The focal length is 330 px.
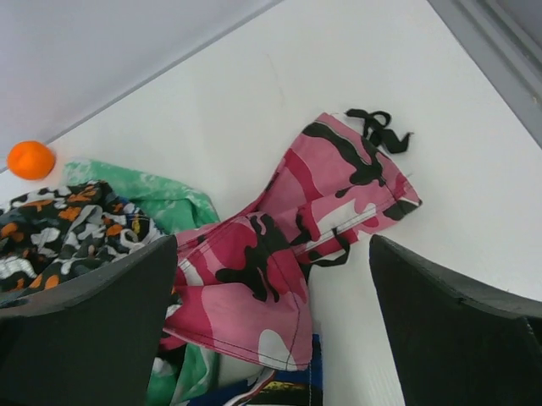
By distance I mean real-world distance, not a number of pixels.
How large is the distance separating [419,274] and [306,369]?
0.24 metres

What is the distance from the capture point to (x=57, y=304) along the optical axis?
75 mm

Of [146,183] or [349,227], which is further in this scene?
[146,183]

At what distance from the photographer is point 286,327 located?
0.982 ft

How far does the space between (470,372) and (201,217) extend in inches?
14.83

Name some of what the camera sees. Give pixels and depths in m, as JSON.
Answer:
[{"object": "pink camouflage cloth", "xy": [271, 271], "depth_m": 0.320}]

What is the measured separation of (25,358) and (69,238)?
0.32m

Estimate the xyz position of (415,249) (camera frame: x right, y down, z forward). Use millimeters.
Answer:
(140, 44, 328)

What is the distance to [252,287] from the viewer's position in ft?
1.05

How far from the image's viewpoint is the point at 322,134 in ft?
1.28

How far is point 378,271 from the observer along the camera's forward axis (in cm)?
13.6

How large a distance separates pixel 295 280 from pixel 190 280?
103 mm

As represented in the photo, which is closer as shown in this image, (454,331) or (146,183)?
(454,331)

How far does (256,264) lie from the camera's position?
12.83 inches

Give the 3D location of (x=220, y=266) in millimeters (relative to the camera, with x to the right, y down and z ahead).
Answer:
(-54, 61, 328)

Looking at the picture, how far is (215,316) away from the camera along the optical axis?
294 millimetres

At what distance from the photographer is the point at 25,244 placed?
0.35 meters

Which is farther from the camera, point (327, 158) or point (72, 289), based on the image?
point (327, 158)
